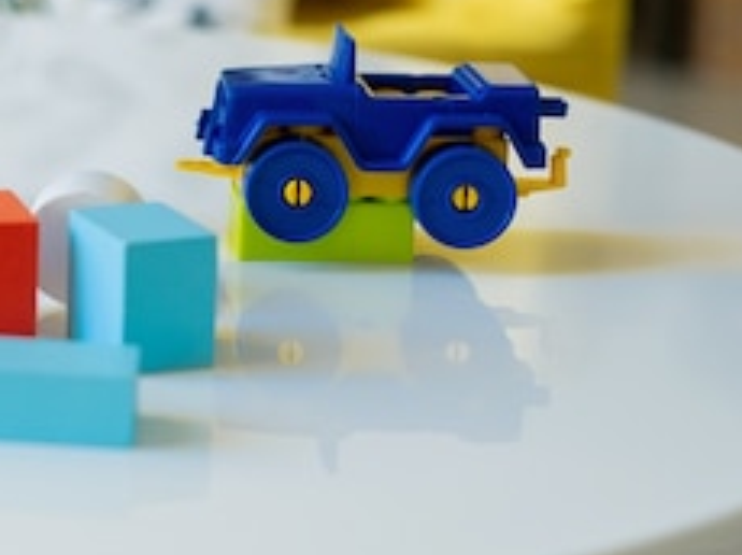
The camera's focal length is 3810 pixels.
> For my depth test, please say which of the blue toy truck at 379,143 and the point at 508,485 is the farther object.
The blue toy truck at 379,143
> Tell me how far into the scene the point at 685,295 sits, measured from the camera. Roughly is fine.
Roughly 116cm
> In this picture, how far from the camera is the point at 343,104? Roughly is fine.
Roughly 117cm
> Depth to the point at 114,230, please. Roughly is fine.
Roughly 109cm
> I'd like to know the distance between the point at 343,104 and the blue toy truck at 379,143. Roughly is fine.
Roughly 2cm
